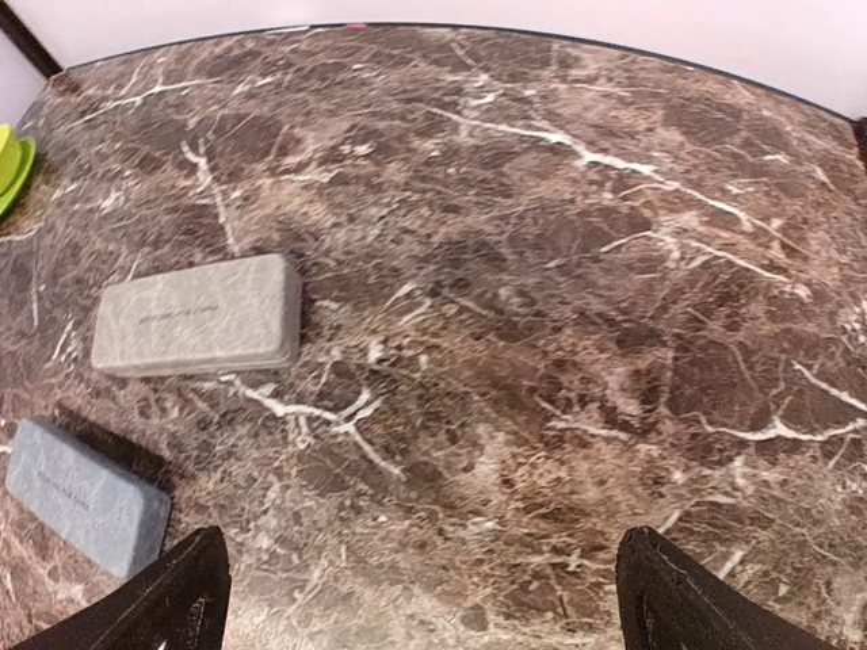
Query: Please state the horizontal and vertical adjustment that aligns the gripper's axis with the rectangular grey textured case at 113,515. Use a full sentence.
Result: In the gripper's frame, pointing the fingers straight at the rectangular grey textured case at 113,515 calls for a shift of 197 millimetres left and 123 millimetres down.
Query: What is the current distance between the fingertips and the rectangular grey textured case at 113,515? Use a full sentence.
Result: The straight-line distance between the gripper tips and the rectangular grey textured case at 113,515 is 251 millimetres.
